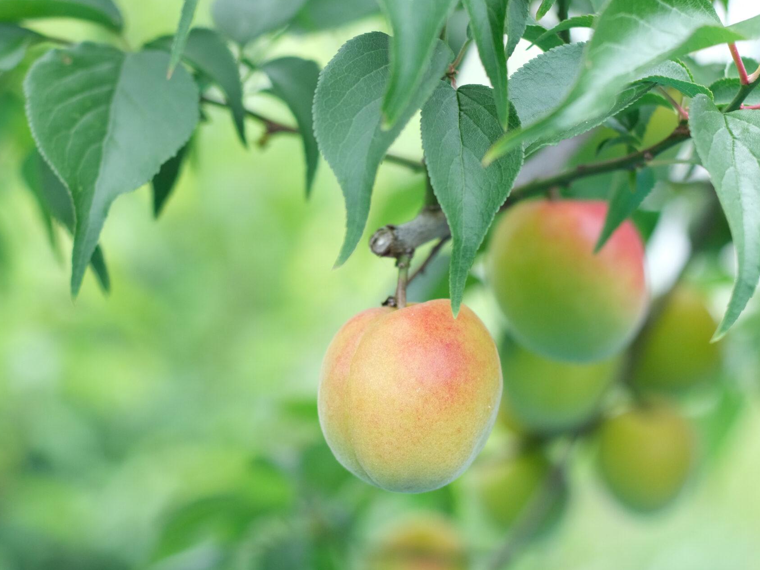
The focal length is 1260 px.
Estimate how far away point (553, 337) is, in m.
0.386
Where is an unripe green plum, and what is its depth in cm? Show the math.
Pixel: (410, 394)
Edge pixels: (361, 478), (463, 306)
Apparent size = √((463 − 361)² + (478 − 306)²) = 200 px
True size ≈ 4.6 cm
Distance = focal length × true size ÷ apparent size = 1260 × 4.6 ÷ 200 = 29.0 cm
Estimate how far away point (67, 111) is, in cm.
30.7
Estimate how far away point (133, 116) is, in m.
0.312
